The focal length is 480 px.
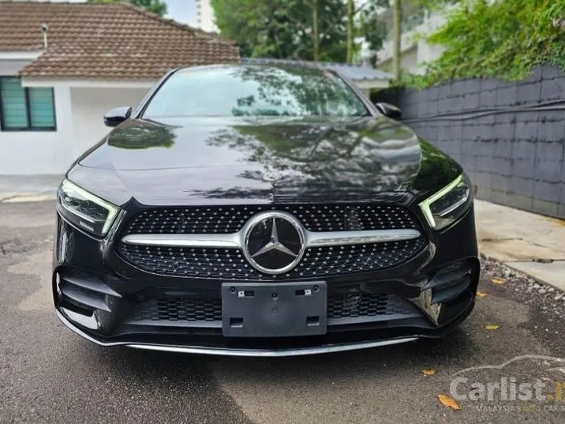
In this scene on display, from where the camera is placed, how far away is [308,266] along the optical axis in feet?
5.78

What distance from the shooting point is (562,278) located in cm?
314

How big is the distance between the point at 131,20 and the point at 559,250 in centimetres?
1024

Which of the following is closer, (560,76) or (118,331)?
(118,331)

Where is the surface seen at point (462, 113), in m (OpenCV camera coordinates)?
(2.41, -1.33, 6.50)

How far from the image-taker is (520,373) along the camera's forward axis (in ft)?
6.68

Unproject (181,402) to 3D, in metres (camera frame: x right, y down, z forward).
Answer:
(-0.39, 0.73, 1.82)

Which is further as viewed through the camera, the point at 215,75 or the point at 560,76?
the point at 560,76

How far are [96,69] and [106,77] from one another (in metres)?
0.39

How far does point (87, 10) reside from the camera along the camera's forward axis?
36.6ft

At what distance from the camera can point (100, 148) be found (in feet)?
7.44

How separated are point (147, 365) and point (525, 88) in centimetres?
493

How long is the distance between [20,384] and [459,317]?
6.06 feet

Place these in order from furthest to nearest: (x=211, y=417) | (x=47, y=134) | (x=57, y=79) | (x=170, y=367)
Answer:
(x=47, y=134) → (x=57, y=79) → (x=170, y=367) → (x=211, y=417)

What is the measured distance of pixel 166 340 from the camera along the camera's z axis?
1.81 meters

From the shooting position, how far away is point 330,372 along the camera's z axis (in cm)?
201

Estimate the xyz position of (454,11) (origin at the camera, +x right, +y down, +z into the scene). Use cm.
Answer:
(258, -300, 723)

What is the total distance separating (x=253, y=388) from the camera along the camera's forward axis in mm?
1918

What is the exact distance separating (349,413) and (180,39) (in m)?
9.99

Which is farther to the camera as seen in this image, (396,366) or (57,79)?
(57,79)

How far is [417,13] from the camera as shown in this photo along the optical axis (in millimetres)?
20740

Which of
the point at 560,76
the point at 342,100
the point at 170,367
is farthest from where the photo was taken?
the point at 560,76

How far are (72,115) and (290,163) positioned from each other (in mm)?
8559
